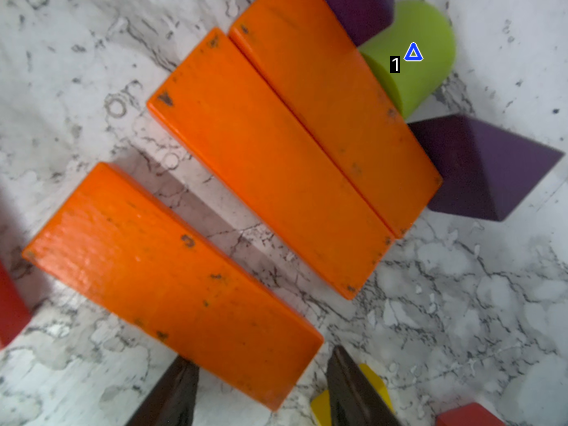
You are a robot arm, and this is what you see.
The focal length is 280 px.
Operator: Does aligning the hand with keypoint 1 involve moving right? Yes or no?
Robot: yes
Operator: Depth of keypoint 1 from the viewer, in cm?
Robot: 9.2
